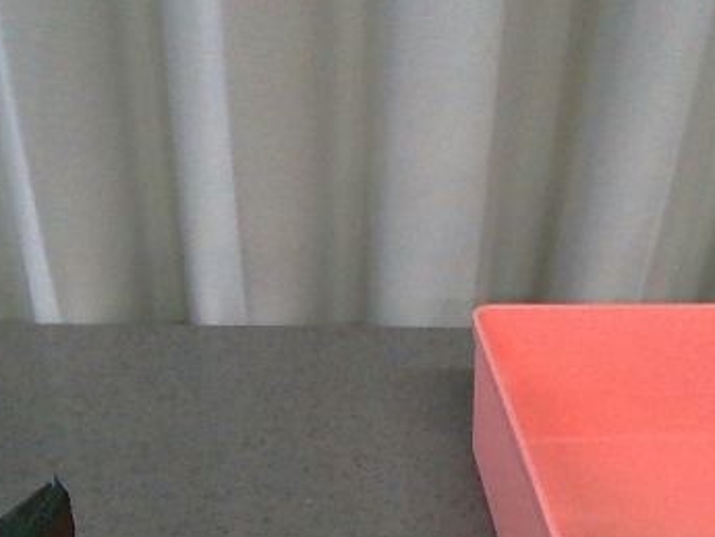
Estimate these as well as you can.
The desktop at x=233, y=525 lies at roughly 48.2 centimetres from the camera.
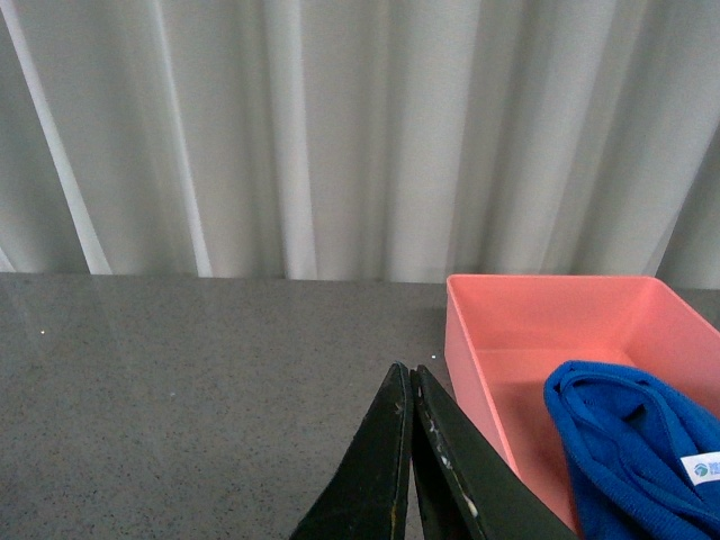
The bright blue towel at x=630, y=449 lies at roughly 34.7 centimetres from the camera.
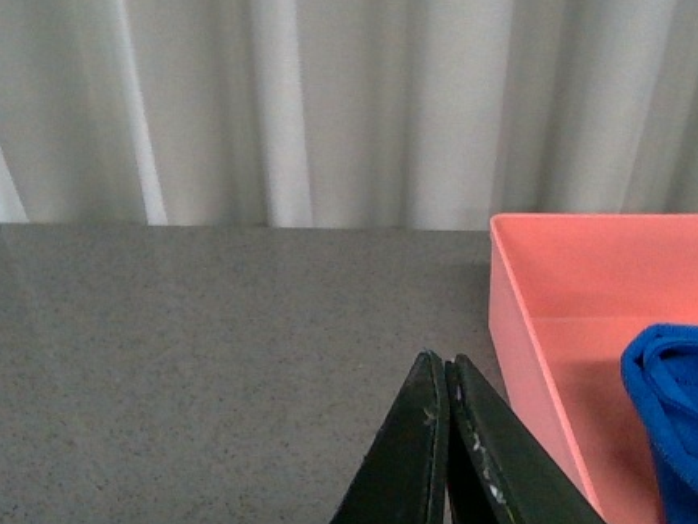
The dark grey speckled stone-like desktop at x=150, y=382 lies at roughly 50.5 centimetres from the camera.
